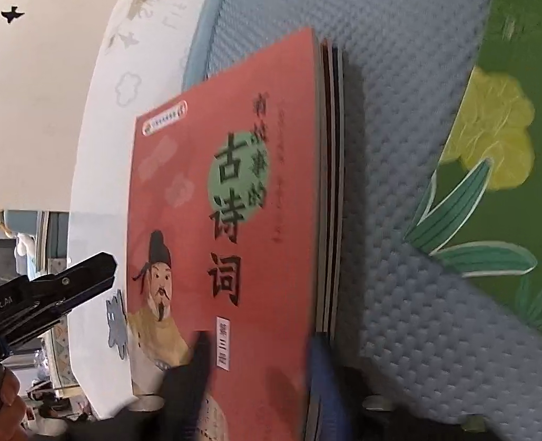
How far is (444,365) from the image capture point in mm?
95

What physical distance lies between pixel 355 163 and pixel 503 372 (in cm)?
9.9

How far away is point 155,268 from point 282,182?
10.3cm

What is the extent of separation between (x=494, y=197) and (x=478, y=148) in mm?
18

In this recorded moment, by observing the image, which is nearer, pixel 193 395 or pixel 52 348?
pixel 193 395

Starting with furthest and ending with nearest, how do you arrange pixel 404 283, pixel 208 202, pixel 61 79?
pixel 61 79 → pixel 208 202 → pixel 404 283

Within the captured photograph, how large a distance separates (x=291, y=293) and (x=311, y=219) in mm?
29

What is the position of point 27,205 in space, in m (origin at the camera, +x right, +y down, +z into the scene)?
(-1.026, -0.096, 1.099)

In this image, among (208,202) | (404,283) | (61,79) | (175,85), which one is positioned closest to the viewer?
(404,283)

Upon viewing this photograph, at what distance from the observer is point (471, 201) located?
0.310 feet

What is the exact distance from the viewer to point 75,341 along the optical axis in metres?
0.482

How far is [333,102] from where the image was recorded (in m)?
0.136

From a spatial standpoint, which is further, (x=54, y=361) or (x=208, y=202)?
(x=54, y=361)

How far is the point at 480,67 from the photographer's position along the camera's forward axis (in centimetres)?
9.3

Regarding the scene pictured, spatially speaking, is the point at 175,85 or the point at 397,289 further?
the point at 175,85

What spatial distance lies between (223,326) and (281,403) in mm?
45

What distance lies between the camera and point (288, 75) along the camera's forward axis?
12.9 cm

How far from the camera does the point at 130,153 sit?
314 millimetres

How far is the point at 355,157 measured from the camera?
131 millimetres

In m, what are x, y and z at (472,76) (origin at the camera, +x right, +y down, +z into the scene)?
(0.074, -0.055, 0.095)

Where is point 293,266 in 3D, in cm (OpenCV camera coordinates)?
(0.9, 1.7, 12.1)

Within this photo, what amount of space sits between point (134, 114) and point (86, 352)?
14.53 inches

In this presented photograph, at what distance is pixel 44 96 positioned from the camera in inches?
41.18
